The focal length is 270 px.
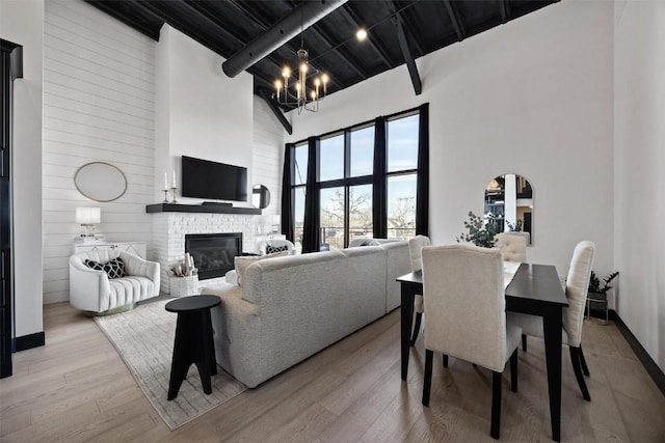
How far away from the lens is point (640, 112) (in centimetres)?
252

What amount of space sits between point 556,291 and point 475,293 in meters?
0.66

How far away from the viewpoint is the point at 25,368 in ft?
6.89

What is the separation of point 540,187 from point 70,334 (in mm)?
6053

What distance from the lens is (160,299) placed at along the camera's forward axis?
4.02m

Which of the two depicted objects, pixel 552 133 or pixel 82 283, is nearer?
pixel 82 283

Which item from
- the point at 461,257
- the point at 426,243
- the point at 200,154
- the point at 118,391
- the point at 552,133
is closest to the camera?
the point at 461,257

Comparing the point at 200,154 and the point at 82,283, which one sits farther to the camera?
the point at 200,154

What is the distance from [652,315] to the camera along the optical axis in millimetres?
2150

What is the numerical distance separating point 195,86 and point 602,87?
619 centimetres

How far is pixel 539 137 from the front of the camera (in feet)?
12.8

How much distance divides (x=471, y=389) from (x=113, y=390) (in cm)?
246

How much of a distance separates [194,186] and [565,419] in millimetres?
5362

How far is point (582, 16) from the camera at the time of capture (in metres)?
3.64

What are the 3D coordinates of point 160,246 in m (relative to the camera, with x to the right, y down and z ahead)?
(-2.97, 0.43, 4.66)

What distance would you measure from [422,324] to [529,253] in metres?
2.23

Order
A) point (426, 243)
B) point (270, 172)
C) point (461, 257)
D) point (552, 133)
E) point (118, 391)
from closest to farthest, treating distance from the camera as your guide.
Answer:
point (461, 257), point (118, 391), point (426, 243), point (552, 133), point (270, 172)

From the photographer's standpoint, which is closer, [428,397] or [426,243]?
[428,397]

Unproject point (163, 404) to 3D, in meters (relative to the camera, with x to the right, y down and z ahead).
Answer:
(-1.06, 1.15, 1.70)

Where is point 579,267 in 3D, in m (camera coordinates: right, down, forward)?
(1.58, 0.29, 1.72)

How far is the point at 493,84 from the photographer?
14.2 feet

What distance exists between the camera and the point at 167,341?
260 centimetres

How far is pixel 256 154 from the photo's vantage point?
696cm
